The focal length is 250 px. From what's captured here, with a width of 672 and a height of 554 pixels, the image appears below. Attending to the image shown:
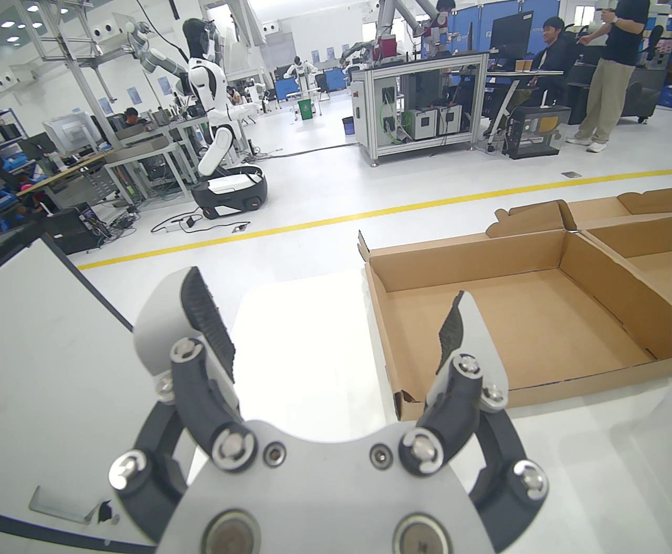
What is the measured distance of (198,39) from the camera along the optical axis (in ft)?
5.950

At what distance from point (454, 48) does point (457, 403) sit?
3.914 m

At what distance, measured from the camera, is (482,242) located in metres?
0.385

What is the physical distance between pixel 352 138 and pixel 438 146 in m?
1.458

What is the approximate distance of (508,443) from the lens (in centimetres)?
7.0

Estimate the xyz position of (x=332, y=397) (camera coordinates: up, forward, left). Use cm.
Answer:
(-14.6, 31.2, -0.5)

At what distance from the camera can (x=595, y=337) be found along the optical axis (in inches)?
11.55

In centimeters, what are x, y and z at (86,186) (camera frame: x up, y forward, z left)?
(118.6, 296.5, 303.3)

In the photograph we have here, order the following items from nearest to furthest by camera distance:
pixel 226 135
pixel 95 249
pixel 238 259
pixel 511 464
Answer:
pixel 511 464
pixel 238 259
pixel 226 135
pixel 95 249

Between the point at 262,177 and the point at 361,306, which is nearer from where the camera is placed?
the point at 361,306

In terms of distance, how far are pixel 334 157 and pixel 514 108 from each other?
2084 mm

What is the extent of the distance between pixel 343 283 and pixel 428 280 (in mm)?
147

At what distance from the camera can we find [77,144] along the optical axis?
9.170 ft

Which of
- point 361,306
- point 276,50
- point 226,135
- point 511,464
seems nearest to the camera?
point 511,464

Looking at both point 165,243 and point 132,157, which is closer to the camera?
point 165,243

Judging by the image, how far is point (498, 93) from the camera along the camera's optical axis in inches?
100.71

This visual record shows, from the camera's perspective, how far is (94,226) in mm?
2541

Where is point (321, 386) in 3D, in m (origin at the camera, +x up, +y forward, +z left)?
(-0.138, 0.324, 0.009)

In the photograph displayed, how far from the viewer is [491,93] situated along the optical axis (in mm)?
2670

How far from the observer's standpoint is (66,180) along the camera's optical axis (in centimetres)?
272.1

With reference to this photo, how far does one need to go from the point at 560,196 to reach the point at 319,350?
97.29 inches

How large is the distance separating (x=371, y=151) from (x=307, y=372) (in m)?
3.049

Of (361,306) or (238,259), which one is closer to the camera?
(361,306)
